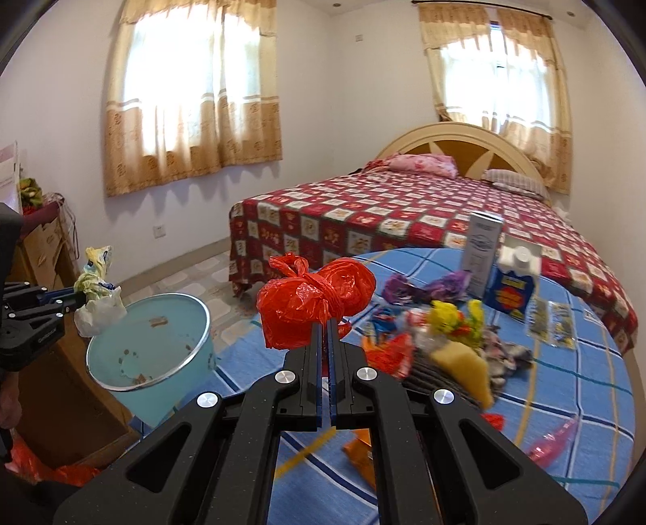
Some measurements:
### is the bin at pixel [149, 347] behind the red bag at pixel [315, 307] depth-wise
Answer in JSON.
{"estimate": true}

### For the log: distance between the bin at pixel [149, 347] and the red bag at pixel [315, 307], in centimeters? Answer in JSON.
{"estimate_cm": 43.0}

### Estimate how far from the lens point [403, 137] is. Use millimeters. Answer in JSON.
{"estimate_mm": 2288}

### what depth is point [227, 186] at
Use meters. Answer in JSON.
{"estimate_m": 1.889}

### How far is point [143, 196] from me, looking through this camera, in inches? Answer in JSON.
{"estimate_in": 53.3}

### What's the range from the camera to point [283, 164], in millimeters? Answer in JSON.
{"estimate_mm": 2298}

